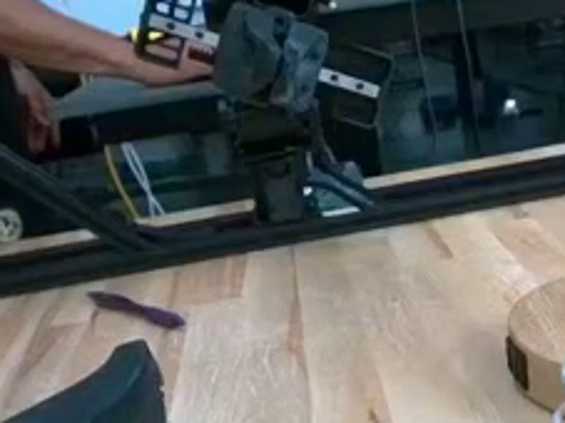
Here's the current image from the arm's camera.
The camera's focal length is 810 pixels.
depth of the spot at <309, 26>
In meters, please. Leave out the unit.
0.633
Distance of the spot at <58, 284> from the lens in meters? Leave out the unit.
0.776
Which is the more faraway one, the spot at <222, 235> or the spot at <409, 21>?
spot at <409, 21>
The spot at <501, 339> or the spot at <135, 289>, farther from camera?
spot at <135, 289>
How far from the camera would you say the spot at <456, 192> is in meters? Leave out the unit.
0.783
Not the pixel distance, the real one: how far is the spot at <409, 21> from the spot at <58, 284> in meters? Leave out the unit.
0.561
